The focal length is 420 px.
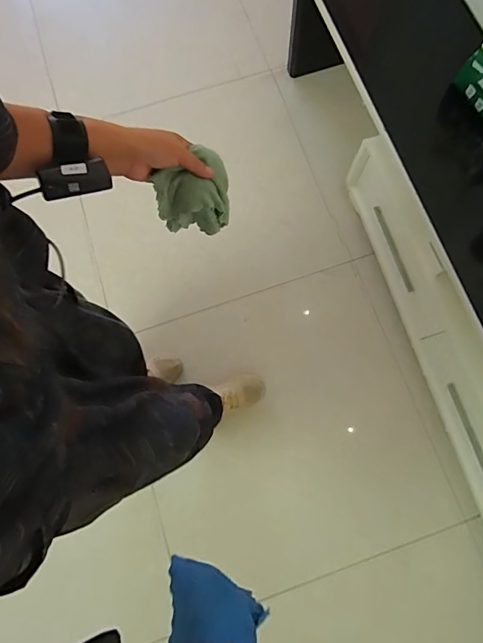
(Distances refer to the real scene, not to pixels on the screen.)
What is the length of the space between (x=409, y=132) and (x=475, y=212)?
347 millimetres

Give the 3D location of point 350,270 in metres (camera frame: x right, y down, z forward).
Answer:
(0.376, -0.182, 1.413)

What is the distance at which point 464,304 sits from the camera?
3.278 ft

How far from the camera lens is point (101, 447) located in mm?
593

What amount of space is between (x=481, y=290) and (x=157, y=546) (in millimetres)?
1178

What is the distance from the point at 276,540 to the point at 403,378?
635 mm

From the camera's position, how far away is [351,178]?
140.4cm

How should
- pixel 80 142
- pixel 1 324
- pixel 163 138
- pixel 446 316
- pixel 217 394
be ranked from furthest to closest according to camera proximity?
pixel 217 394 > pixel 446 316 > pixel 163 138 > pixel 80 142 > pixel 1 324

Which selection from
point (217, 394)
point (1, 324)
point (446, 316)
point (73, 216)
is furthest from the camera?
point (73, 216)

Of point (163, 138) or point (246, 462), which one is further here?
point (246, 462)

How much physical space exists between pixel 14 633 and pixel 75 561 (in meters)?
0.19

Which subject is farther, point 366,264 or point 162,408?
point 366,264

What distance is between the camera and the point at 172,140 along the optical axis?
50.2 cm

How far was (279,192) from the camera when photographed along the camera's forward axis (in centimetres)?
152.6

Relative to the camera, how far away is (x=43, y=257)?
0.52m

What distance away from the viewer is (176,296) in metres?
1.42

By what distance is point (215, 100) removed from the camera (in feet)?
5.42

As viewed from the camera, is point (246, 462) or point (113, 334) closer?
point (113, 334)

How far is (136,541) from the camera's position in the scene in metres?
1.28

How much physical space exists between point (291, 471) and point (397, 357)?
20.27 inches

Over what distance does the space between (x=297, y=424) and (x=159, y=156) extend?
1.18 m

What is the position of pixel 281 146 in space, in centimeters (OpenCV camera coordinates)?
(15.7, -68.9, 155.7)

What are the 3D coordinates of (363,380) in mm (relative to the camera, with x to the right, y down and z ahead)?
(423, 191, 1456)
